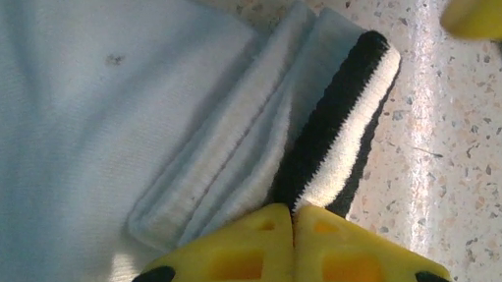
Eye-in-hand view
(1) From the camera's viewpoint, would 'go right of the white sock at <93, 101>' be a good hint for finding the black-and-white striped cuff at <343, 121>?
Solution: yes
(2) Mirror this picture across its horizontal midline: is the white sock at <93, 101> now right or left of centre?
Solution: left
